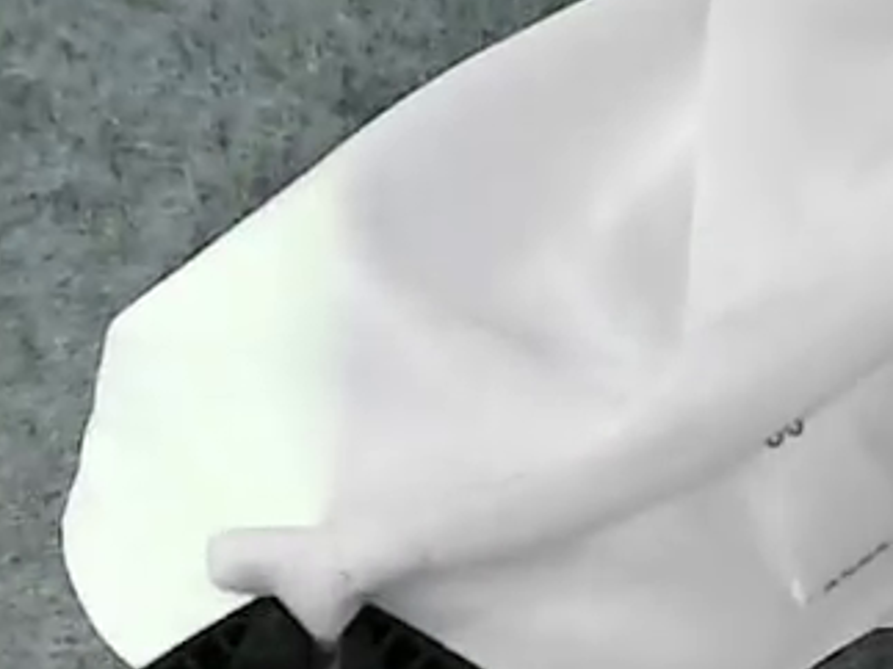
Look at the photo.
breadth of the small white sewn tag seen at <830, 512>:
0.016 m
measured depth of the small white sewn tag seen at <830, 512>:
0.155 m
